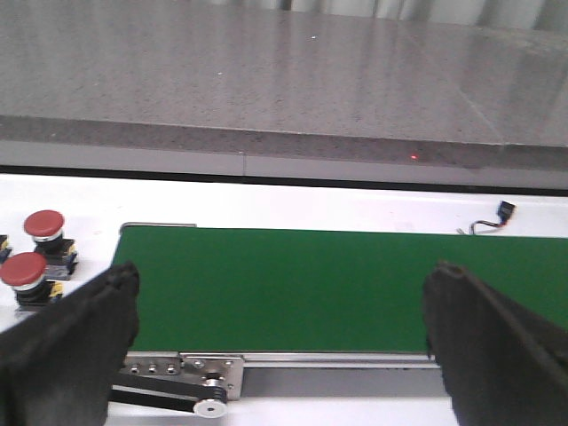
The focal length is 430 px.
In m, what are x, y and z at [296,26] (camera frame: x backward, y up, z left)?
(-1.024, 0.391, -0.028)

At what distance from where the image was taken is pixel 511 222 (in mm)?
641

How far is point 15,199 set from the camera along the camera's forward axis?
580mm

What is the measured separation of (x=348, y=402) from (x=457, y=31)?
3.321 ft

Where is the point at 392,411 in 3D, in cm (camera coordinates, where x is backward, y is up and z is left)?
(-40.6, -20.2, -10.0)

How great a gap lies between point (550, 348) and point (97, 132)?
1.992 ft

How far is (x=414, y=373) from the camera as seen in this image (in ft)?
1.44

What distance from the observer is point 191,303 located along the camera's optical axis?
393 mm

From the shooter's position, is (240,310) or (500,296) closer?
(500,296)

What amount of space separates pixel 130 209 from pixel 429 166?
0.44 meters

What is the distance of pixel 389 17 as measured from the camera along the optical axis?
3.796 feet

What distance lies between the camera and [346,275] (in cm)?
43.7

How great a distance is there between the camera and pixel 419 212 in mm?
638

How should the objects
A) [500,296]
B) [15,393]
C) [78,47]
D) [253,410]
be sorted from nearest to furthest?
1. [15,393]
2. [500,296]
3. [253,410]
4. [78,47]

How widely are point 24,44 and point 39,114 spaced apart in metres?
0.27

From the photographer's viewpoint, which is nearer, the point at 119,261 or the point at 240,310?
the point at 240,310

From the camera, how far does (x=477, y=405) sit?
83 mm

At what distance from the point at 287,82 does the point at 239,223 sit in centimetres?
28.7

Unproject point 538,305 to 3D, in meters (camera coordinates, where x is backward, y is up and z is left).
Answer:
(-0.428, -0.110, -0.247)

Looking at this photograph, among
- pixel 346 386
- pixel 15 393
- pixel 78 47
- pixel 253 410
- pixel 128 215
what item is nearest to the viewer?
pixel 15 393

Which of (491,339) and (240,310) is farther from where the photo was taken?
(240,310)

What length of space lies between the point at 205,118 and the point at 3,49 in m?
0.40

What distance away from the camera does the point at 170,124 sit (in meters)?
0.59
